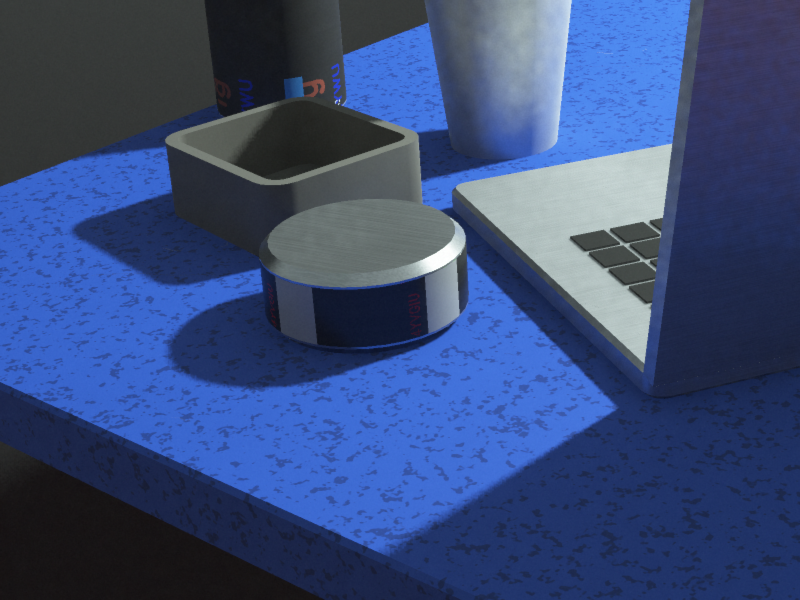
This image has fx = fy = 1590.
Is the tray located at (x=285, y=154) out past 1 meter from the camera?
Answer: no
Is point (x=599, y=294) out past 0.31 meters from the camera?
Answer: yes
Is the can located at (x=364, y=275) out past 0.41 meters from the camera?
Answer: yes
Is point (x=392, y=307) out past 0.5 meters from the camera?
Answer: yes
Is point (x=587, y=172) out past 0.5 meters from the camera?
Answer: yes
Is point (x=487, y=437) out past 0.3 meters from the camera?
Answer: yes
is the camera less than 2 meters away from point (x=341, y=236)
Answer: yes
